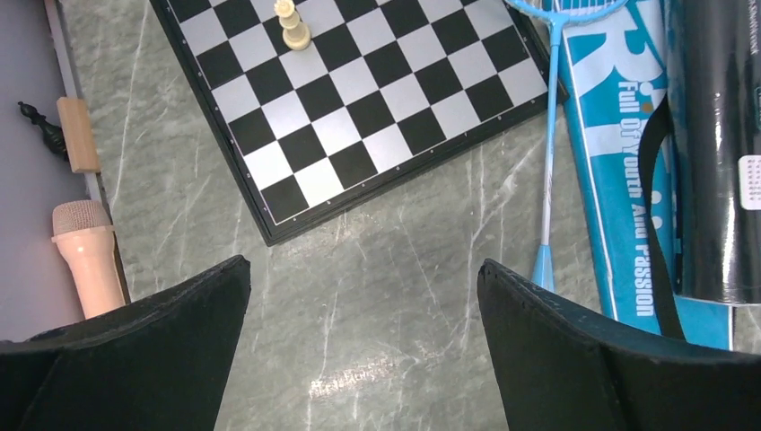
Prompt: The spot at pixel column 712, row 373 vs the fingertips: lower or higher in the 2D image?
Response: Lower.

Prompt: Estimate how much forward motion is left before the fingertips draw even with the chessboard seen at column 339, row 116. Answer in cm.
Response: 22.2 centimeters.

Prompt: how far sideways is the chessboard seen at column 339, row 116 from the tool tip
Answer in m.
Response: Left 0.033 meters.

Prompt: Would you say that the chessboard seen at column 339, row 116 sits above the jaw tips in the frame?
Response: Yes.

